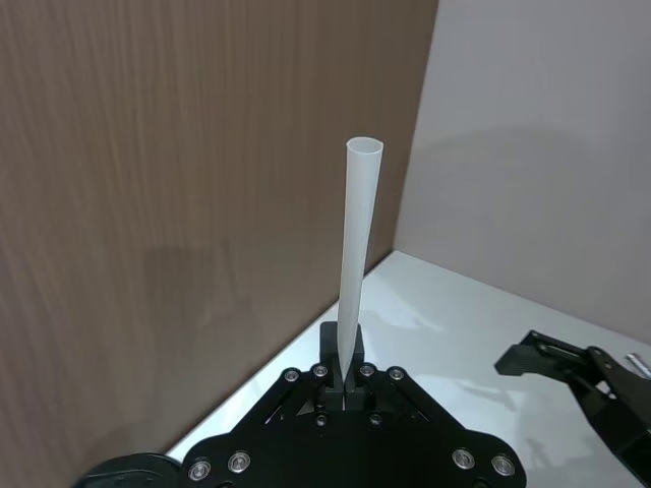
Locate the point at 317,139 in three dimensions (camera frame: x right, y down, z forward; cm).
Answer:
(-0.7, -11.6, 43.7)

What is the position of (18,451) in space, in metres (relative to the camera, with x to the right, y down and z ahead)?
(-0.198, 0.134, 0.258)

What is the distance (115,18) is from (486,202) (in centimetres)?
57.9

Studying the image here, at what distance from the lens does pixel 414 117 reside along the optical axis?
645mm

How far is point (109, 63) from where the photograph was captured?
0.219m

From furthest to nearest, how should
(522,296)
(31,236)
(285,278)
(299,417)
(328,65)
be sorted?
(522,296) → (285,278) → (328,65) → (31,236) → (299,417)

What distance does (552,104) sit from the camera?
0.540 meters

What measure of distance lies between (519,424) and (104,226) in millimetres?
470

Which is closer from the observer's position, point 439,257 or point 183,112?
point 183,112

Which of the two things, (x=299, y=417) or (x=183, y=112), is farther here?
(x=183, y=112)

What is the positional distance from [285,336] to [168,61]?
0.387m

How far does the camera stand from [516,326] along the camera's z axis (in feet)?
2.049

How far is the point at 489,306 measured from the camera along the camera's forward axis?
667mm

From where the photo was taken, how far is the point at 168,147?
10.72 inches

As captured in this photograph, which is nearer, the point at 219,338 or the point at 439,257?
the point at 219,338

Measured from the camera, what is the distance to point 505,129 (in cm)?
59.4

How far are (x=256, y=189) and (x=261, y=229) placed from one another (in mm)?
48

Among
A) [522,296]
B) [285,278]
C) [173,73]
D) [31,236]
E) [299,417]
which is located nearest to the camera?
[299,417]

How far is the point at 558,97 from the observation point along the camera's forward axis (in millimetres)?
533

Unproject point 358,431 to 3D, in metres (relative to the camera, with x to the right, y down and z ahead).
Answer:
(0.011, 0.061, 0.131)

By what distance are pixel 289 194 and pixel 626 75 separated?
0.445 meters

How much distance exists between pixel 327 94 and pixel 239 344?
0.290m

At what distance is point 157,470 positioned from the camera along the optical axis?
251mm
